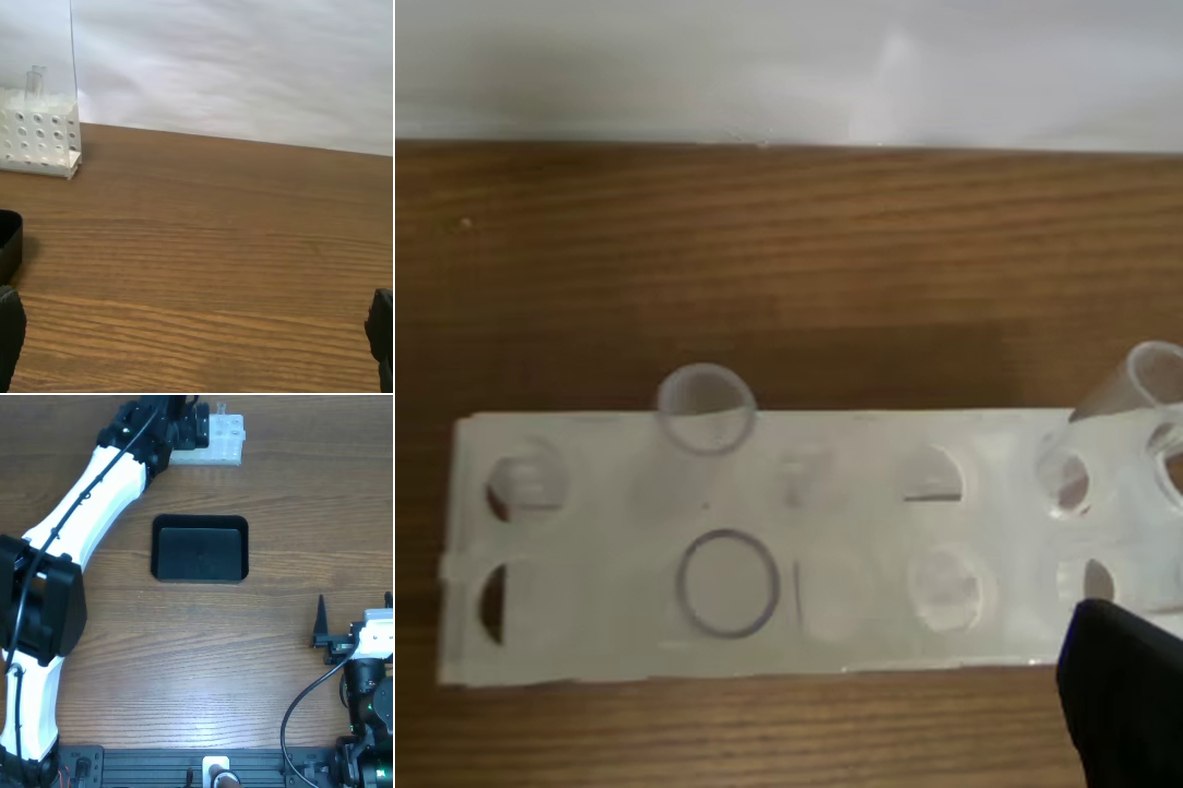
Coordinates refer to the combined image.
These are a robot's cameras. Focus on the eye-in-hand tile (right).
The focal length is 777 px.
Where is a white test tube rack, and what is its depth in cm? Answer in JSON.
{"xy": [861, 610], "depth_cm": 15.7}
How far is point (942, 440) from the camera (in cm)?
17.3
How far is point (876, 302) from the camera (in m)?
0.284
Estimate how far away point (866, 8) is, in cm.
25.0
